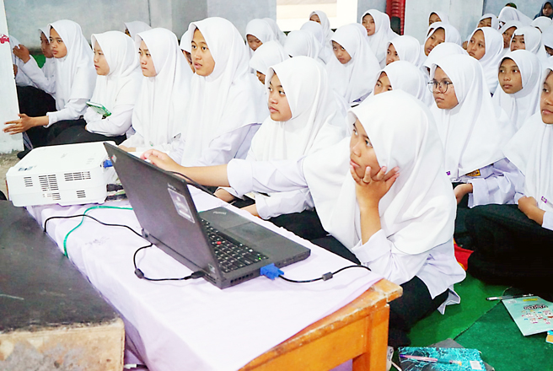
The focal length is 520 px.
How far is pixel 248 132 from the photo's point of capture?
2.85 metres

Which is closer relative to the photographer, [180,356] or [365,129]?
[180,356]

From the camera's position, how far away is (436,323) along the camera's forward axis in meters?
1.98

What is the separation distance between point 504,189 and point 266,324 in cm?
204

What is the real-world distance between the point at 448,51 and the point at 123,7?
471 cm

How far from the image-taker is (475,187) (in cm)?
263

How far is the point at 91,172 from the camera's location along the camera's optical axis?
61.5 inches

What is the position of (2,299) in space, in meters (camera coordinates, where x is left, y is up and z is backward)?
(0.56, -0.23, -1.05)

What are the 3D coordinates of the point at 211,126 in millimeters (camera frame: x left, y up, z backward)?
(369, 331, -2928)

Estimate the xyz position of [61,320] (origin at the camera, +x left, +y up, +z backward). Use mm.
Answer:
(410, -257, -985)

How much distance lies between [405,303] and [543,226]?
0.80m

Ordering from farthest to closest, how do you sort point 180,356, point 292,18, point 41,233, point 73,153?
point 292,18 → point 73,153 → point 41,233 → point 180,356

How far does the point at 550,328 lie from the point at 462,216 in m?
0.87

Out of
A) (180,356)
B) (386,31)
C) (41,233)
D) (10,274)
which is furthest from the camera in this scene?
(386,31)

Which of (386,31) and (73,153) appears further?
(386,31)

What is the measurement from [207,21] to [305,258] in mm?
2041

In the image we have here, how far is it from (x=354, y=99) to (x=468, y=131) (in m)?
2.24

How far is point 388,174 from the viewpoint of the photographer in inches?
63.6

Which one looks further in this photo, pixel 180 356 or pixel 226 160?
pixel 226 160

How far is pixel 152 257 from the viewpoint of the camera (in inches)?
49.2

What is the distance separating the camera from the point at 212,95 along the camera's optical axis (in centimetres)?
298

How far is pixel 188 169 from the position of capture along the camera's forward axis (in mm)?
1891

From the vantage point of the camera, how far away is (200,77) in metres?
3.04
